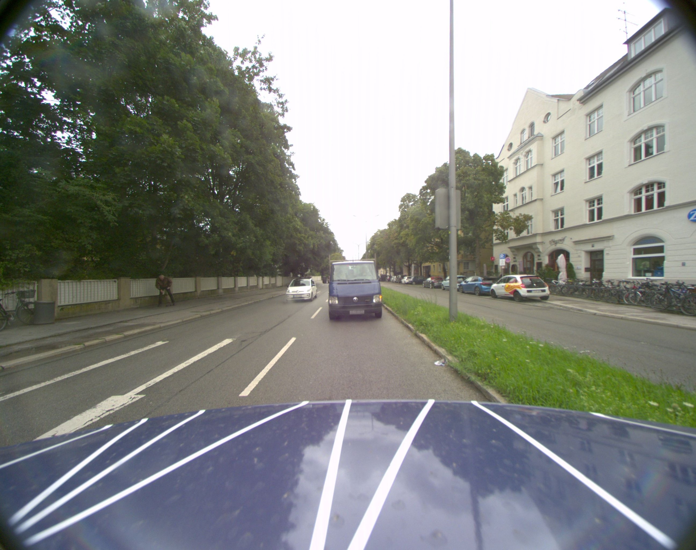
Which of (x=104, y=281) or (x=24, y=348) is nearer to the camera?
(x=24, y=348)

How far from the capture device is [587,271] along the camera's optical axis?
20387 millimetres

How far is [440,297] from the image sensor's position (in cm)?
1817

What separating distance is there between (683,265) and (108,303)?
30.3 meters

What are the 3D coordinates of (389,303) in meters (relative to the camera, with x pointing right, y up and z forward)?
(1.92, -1.23, 11.74)

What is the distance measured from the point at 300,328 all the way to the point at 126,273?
377 inches

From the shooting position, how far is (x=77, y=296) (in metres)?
9.46

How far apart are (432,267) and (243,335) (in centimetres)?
5573

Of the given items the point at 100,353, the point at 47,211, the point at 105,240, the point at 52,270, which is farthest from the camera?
the point at 105,240

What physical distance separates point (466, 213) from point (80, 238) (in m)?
30.6

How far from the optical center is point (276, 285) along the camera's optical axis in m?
34.5

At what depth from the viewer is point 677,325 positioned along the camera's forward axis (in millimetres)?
7691

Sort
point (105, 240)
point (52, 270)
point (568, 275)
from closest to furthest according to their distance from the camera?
point (52, 270) < point (105, 240) < point (568, 275)

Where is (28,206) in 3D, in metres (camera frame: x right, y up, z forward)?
(-10.36, 2.31, 7.90)

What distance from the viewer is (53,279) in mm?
8681

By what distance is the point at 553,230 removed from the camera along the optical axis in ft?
77.5

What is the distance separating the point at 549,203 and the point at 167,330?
31481 millimetres

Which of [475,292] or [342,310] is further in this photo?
[475,292]

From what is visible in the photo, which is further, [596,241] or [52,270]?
[596,241]

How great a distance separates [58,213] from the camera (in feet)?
26.5

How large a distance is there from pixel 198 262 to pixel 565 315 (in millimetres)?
20965

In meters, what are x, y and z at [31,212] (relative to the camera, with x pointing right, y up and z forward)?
(-9.96, 2.04, 7.66)

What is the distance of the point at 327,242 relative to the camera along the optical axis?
141ft
